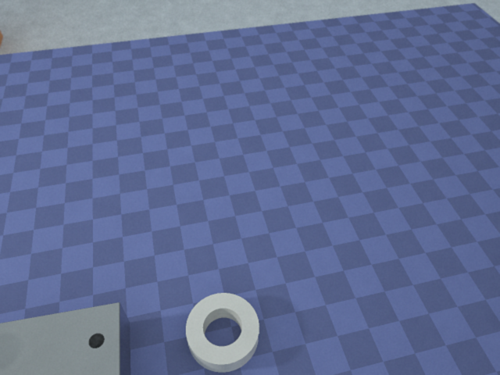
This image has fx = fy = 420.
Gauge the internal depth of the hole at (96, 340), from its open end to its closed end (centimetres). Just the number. 1.7
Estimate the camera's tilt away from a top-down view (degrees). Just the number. 41
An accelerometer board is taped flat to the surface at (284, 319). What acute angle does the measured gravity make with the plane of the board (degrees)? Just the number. 90
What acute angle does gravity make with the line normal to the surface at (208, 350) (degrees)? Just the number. 0
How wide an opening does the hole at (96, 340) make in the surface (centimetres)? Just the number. 1.2
